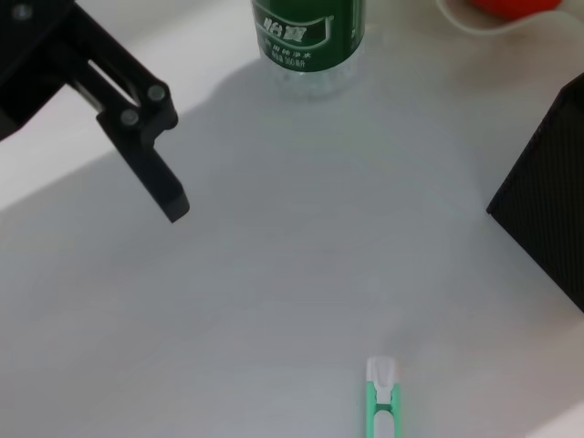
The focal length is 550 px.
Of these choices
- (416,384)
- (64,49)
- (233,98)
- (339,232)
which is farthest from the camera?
(233,98)

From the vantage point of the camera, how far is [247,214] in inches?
11.81

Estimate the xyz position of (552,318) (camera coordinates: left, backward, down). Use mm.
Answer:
(-122, -268, 47)

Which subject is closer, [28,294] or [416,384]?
[416,384]

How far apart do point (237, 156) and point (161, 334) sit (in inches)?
4.16

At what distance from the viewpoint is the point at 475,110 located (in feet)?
1.03

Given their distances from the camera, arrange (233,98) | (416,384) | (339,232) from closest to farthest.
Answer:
1. (416,384)
2. (339,232)
3. (233,98)

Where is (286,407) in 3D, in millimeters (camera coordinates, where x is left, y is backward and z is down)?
(5, -262, 88)

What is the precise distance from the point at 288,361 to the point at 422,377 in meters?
0.06

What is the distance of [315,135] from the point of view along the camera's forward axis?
0.32 meters

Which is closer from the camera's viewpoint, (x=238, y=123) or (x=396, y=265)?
(x=396, y=265)

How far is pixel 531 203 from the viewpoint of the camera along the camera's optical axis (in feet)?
0.81

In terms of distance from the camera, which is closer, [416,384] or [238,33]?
[416,384]

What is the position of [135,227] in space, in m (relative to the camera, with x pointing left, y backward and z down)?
(0.089, -0.302, 0.004)

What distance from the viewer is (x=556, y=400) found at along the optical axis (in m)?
0.26

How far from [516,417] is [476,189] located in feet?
0.38

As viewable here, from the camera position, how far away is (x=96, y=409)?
26.8 centimetres

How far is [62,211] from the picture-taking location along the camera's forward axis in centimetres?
30.9

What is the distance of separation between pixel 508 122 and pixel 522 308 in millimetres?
105

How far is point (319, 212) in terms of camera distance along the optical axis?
0.30m

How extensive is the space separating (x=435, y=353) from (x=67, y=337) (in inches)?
7.23

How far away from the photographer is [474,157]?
0.993 feet

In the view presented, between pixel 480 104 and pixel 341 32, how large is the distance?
0.10 meters
